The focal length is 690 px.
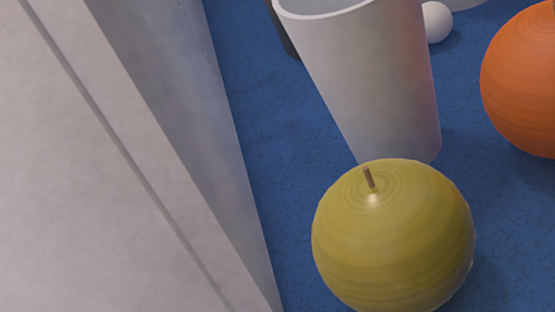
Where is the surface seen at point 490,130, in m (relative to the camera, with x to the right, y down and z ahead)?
(0.114, -0.013, 0.371)

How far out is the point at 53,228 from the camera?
0.793 feet

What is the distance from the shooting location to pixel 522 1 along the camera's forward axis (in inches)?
17.75

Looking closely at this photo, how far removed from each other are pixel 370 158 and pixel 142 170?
0.16 metres

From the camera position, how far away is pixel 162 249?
0.26 m

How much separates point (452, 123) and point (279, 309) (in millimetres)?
148

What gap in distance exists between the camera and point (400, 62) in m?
0.32

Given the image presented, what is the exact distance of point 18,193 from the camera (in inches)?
9.09

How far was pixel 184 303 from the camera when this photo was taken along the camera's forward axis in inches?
10.83

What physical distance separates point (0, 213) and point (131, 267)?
0.05 meters

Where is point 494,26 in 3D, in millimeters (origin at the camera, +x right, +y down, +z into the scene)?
(138, -82, 441)

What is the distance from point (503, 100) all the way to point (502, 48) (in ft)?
0.08

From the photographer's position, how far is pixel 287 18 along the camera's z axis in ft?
1.03

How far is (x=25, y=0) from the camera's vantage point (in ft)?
0.66

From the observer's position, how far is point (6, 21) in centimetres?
19.7

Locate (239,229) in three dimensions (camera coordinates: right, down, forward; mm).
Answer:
(-17, 32, 302)
